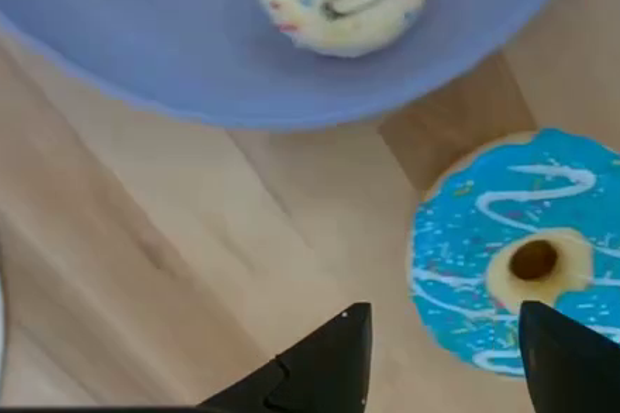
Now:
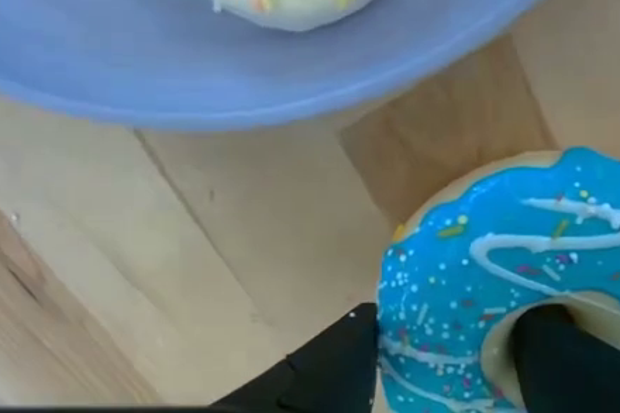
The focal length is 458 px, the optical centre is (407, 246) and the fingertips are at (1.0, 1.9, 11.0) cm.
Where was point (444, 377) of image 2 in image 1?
[461, 293]
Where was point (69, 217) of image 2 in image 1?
[182, 201]
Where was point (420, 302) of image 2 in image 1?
[443, 241]
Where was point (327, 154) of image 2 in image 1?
[371, 144]
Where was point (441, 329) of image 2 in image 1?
[458, 259]
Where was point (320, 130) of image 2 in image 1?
[366, 128]
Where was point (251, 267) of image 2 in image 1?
[316, 231]
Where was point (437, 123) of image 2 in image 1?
[451, 116]
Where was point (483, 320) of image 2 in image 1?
[486, 252]
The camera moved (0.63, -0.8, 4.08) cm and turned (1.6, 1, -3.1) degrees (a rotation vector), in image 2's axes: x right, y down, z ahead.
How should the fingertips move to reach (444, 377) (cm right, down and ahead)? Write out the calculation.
Same point in image 1: (461, 293)
Lens distortion: small
Corrected for the turn = (461, 293) rotated by (-1.6, -1, 3.1) degrees = (450, 309)
Disparity in y = 309 - 377 = -68 px
Pixels from centre = 309 - 246 = 63 px
Depth = (focal length * move down - pixels from centre * move ahead) / disparity = (458 * (-0.8) - 63 * 4.08) / (-68) = (-366.4 - 257.04) / (-68) = -623.44 / (-68) = 9.2 cm
Right of the camera = (x - centre x) * depth / focal length = (444 - 407) * 9.2 / 458 = 0.7 cm
Down from the camera = (y - centre y) * depth / focal length = (377 - 246) * 9.2 / 458 = 2.6 cm
From the fingertips = (right, down, depth) - fingertips = (0.7, 2.6, 9.2) - (1.0, 1.9, 11.0) = (-0.3, 0.7, -1.8) cm
Between the fingers? yes
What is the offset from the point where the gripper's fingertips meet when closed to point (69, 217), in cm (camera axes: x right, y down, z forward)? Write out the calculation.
Same point in image 1: (182, 201)
Lens distortion: small
Corrected for the turn = (182, 201) rotated by (-1.6, -1, 3.1) degrees = (175, 201)
Disparity in x = 175 - 69 = 106 px
Pixels from centre = 175 - 407 = -232 px
Depth = (focal length * move right - pixels from centre * move ahead) / disparity = (458 * 0.63 - (-232) * 4.08) / 106 = (288.54 - (-946.56)) / 106 = 1235.1 / 106 = 11.7 cm
Right of the camera: about -8.8 cm
Down from the camera: about -0.7 cm
From the fingertips = (right, down, depth) - fingertips = (-8.8, -0.7, 11.7) - (1.0, 1.9, 11.0) = (-9.8, -2.6, 0.7) cm
Between the fingers? no
